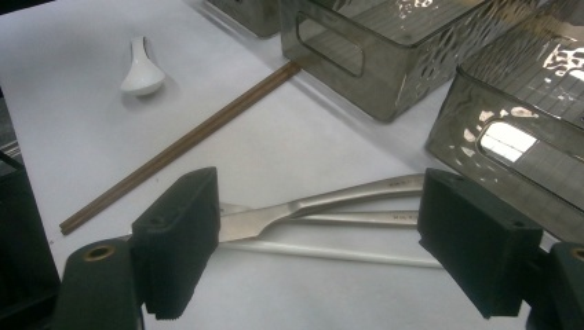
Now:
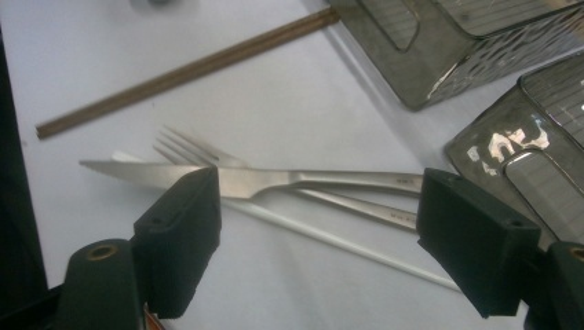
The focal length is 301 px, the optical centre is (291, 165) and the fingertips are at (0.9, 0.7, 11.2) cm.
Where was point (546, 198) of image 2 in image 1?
[534, 164]
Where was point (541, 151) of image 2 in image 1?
[504, 120]
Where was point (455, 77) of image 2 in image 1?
[411, 84]
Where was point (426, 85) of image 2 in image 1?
[390, 99]
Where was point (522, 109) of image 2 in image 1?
[476, 92]
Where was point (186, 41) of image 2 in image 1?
[175, 121]
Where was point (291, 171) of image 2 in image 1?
[290, 202]
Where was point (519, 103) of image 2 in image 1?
[471, 89]
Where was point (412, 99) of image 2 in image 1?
[383, 113]
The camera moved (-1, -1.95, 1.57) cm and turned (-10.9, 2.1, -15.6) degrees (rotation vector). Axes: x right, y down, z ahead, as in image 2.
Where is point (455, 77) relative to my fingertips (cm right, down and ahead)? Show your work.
Same point in image 1: (411, 84)
Lens distortion: small
Without the rotation = (411, 84) rotated by (10.9, -2.1, 15.6) degrees = (431, 58)
Shift in x = 431 - 455 = -24 px
Pixels from centre = 431 - 291 = 140 px
Depth = (focal length × move right - pixels from centre × move ahead) / shift = (301 × (-1) - 140 × 1.57) / (-24) = (-301 - 219.8) / (-24) = -520.8 / (-24) = 21.7 cm
Right of the camera = (x - centre x) × depth / focal length = (455 - 291) × 21.7 / 301 = 11.8 cm
Down from the camera = (y - centre y) × depth / focal length = (77 - 165) × 21.7 / 301 = -6.3 cm
From the fingertips = (right, down, depth) - fingertips = (11.8, -6.3, 21.7) - (0.9, 0.7, 11.2) = (10.9, -7.0, 10.5) cm
Between the fingers? no
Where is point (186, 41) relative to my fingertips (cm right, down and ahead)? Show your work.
Same point in image 1: (175, 121)
Lens distortion: small
Without the rotation = (175, 121) rotated by (10.9, -2.1, 15.6) degrees = (181, 26)
Shift in y = 26 - 41 = -15 px
Pixels from centre = 26 - 165 = -139 px
Depth = (focal length × move down - pixels from centre × move ahead) / shift = (301 × (-1.95) - (-139) × 1.57) / (-15) = (-586.95 - (-218.23)) / (-15) = -368.72 / (-15) = 24.6 cm
Right of the camera = (x - centre x) × depth / focal length = (186 - 291) × 24.6 / 301 = -8.6 cm
Down from the camera = (y - centre y) × depth / focal length = (41 - 165) × 24.6 / 301 = -10.1 cm
From the fingertips = (right, down, depth) - fingertips = (-8.6, -10.1, 24.6) - (0.9, 0.7, 11.2) = (-9.5, -10.8, 13.4) cm
Between the fingers? no
